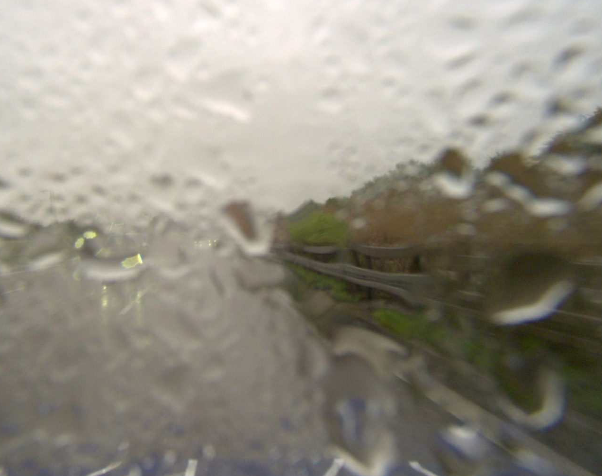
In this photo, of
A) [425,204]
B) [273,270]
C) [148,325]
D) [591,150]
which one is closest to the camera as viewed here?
[148,325]

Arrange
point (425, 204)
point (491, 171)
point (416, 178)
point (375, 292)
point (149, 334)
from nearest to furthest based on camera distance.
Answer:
1. point (149, 334)
2. point (375, 292)
3. point (425, 204)
4. point (491, 171)
5. point (416, 178)

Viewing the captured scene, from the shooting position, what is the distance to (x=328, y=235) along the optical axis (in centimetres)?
1221

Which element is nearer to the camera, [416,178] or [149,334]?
[149,334]

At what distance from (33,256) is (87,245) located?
2239 centimetres

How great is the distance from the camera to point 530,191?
655 centimetres

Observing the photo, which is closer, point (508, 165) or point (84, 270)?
point (84, 270)

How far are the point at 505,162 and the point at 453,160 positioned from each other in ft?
23.9

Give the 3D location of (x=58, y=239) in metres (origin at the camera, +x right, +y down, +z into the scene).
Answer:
(-32.78, 0.14, 52.39)

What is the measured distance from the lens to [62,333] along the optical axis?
6.93m

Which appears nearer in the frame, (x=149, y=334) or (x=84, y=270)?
(x=149, y=334)

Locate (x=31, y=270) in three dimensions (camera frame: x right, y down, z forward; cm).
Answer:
(-1555, 193, 2202)

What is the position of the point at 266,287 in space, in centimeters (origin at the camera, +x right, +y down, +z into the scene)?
(-125, 161, 1425)

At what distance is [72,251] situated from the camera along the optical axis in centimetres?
4989

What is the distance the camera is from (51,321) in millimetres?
7940

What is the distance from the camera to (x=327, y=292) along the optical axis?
10879mm

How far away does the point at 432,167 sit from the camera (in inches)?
2707

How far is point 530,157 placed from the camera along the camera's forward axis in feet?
151

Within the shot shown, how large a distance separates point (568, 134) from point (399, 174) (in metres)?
33.0

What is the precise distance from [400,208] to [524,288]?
4.73m

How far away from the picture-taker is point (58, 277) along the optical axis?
58.5 ft

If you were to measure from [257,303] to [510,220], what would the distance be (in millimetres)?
5885

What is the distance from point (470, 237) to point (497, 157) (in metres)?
54.3
